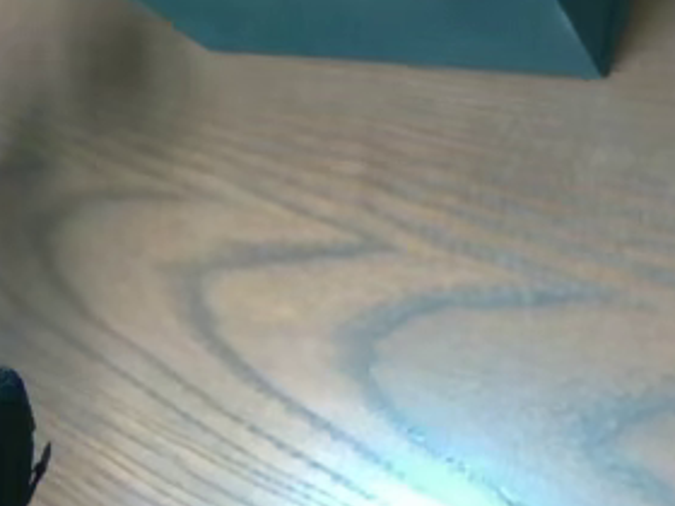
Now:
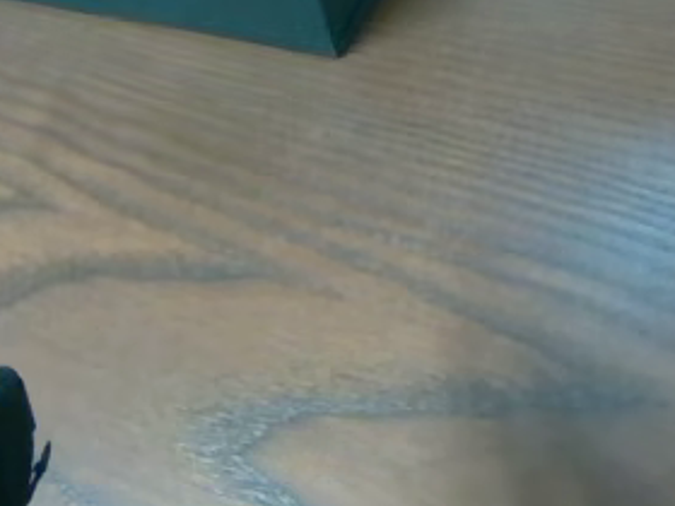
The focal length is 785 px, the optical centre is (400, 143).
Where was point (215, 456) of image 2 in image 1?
[581, 447]
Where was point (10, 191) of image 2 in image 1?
[356, 237]
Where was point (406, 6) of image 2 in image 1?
[655, 13]
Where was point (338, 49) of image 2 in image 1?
[602, 72]
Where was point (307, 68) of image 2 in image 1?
[576, 93]
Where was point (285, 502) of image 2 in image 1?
[645, 481]
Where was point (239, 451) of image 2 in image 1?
[599, 443]
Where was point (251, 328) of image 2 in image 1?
[585, 342]
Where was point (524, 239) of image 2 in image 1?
out of view
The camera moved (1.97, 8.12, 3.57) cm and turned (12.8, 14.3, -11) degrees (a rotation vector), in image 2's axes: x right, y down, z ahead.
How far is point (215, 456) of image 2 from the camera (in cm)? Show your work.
Match in image 1: (581, 447)
Lens distortion: small
With the camera's turn undone = (581, 447) rotated by (-12.8, -14.3, 11) degrees = (307, 678)
Parallax in y = 678 - 456 = 222 px
Pixels from centre = 678 - 143 = 535 px
Depth = (focal length × move down - pixels from centre × move ahead) / parallax = (785 × 8.12 - 535 × 3.57) / 222 = (6374.2 - 1909.95) / 222 = 4464.25 / 222 = 20.1 cm
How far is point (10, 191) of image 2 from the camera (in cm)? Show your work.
Match in image 1: (356, 237)
Lens distortion: small
With the camera's turn undone = (356, 237) rotated by (-12.8, -14.3, 11) degrees = (107, 401)
Parallax in y = 401 - 191 = 210 px
Pixels from centre = 401 - 143 = 258 px
Depth = (focal length × move down - pixels from centre × move ahead) / parallax = (785 × 8.12 - 258 × 3.57) / 210 = (6374.2 - 921.06) / 210 = 5453.14 / 210 = 26.0 cm
